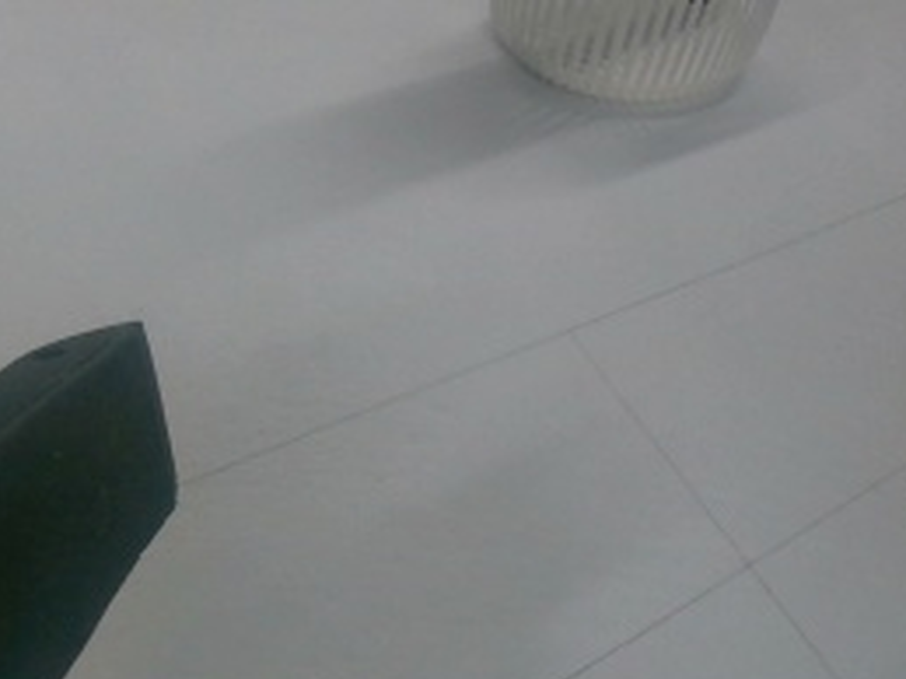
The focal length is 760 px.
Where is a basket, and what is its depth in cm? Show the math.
Pixel: (634, 40)
Opposite edges: (512, 56), (750, 56)
Span in the image = 750 - 512 = 238 px
True span ≈ 10.1 cm
Distance from the camera = focal length · true span / span in the image = 760 · 10.1 / 238 = 32.3 cm
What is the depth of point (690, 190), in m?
0.301
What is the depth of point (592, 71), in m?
0.308
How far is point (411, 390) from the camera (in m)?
0.230
